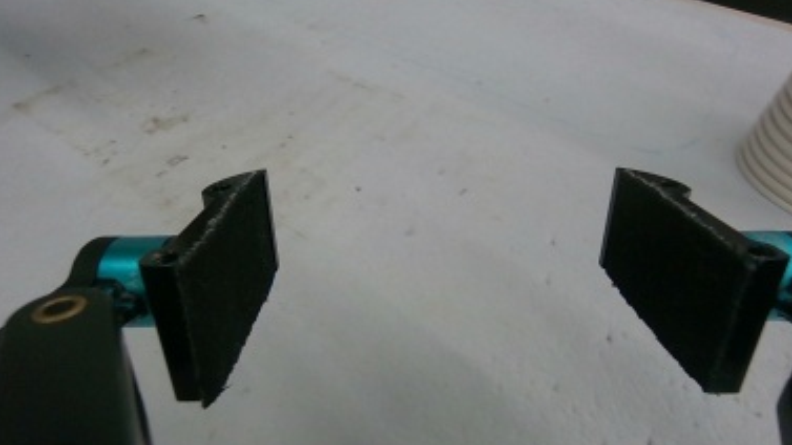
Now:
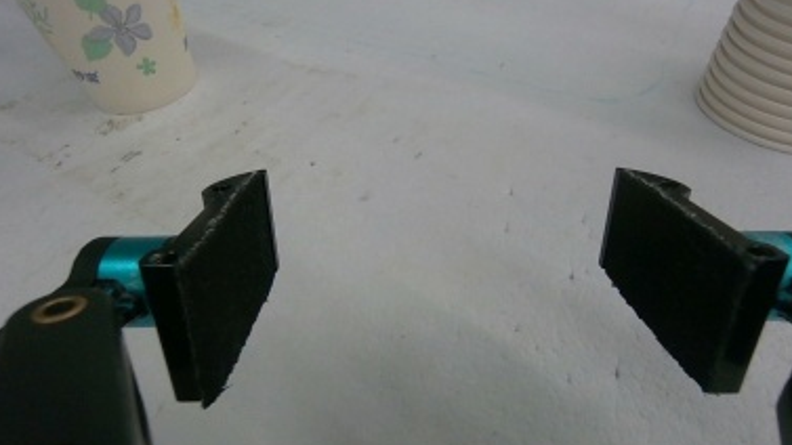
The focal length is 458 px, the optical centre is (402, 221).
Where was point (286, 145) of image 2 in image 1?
[332, 166]
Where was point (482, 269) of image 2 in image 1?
[521, 321]
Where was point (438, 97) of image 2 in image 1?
[482, 129]
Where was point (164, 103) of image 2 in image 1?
[210, 106]
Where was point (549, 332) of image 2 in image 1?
[584, 394]
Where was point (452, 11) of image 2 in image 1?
[499, 34]
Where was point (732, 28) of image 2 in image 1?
[785, 98]
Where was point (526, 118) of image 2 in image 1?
[569, 162]
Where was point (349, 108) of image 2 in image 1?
[395, 131]
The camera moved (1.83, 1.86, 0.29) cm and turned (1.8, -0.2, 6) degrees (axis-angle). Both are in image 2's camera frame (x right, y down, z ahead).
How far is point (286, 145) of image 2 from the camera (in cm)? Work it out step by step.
Same point in image 1: (332, 166)
Lens distortion: small
With the camera's turn undone = (332, 166) rotated by (-1.8, 0.2, -6) degrees = (329, 188)
Disparity in x = 329 - 286 = 43 px
Pixels from centre = 329 - 402 = -73 px
Depth = (focal length * move right - pixels from centre * move ahead) / disparity = (458 * 1.83 - (-73) * 0.29) / 43 = (838.14 - (-21.17)) / 43 = 859.31 / 43 = 20.0 cm
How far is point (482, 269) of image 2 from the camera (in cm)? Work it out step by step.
Same point in image 1: (521, 321)
Lens distortion: small
With the camera's turn undone = (521, 321) rotated by (-1.8, 0.2, -6) degrees = (534, 323)
Disparity in y = 323 - 269 = 54 px
Pixels from centre = 323 - 221 = 102 px
Depth = (focal length * move down - pixels from centre * move ahead) / disparity = (458 * 1.86 - 102 * 0.29) / 54 = (851.88 - 29.58) / 54 = 822.3 / 54 = 15.2 cm
